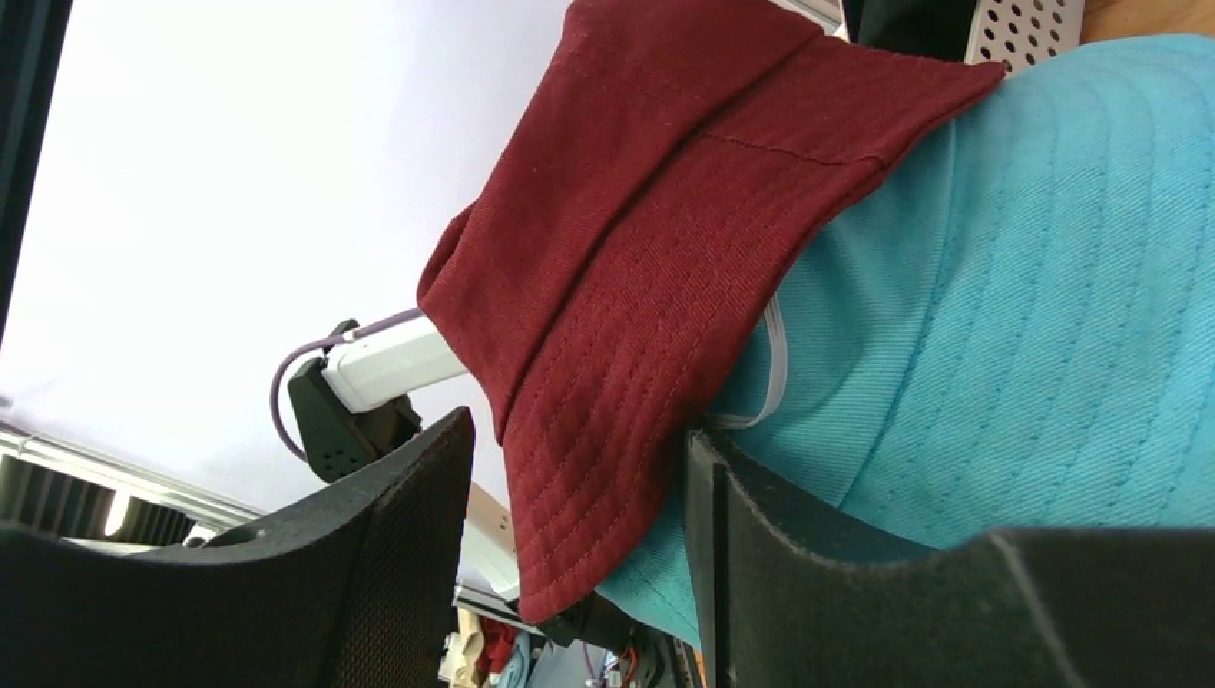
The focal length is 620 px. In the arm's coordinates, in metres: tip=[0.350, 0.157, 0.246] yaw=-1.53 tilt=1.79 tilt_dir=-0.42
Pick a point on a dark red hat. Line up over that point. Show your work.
Dark red hat: pixel (542, 278)
Going straight down, the gripper lands at: (576, 421)
Error right in the image ≈ 0.022 m (measured parallel to the ground, though from here the point appears left of the landing spot)
Error up in the image ≈ 0.023 m
Image right, in the arm's axes = (cos(yaw), sin(yaw)) = (cos(-1.53), sin(-1.53)) = (0.041, -0.999)
Image up, in the arm's axes = (-sin(yaw), cos(yaw)) = (0.999, 0.041)
Move = error right × image right + error up × image up = 0.022 × (0.041, -0.999) + 0.023 × (0.999, 0.041) = (0.024, -0.021) m
Goal = tip + move = (0.350, 0.157) + (0.024, -0.021) = (0.374, 0.136) m
Distance to move = √(0.024² + (-0.021)²) = 0.032 m
Lined up already (within 0.02 m)? 0.032 ≥ 0.02, so no
